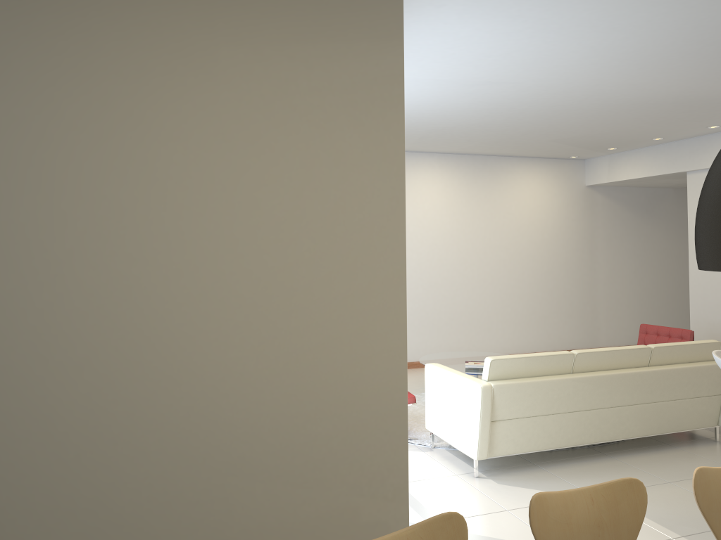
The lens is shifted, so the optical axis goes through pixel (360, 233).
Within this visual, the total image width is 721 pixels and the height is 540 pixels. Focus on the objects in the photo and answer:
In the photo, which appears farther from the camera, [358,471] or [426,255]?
[426,255]

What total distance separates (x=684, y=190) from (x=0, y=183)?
11.2 m

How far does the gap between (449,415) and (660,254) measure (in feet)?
23.8

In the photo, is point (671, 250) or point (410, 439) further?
point (671, 250)

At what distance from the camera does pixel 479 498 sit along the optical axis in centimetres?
437

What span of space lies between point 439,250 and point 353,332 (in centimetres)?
673

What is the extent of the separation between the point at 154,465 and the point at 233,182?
115 cm

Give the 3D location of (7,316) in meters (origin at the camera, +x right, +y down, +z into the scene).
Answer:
(-1.28, 0.30, 2.26)

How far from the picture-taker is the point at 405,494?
276 cm

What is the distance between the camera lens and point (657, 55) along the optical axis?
467cm

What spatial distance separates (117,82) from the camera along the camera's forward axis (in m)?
2.40

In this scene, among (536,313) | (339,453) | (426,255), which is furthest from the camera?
(536,313)

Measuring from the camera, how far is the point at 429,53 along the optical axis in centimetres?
457

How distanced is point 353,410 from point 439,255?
6.75m

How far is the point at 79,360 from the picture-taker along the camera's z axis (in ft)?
7.66

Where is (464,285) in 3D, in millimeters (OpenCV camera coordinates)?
(1573, 797, 9439)

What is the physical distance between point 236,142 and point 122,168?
0.45 meters

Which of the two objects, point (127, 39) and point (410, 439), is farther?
point (410, 439)

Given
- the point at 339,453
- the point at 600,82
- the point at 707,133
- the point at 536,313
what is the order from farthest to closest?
1. the point at 536,313
2. the point at 707,133
3. the point at 600,82
4. the point at 339,453

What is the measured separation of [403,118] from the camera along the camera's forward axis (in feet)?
9.19

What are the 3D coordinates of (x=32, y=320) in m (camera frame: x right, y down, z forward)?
(-1.20, 0.32, 2.29)

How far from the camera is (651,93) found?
19.1 ft

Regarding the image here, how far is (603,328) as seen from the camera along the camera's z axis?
10.3 metres
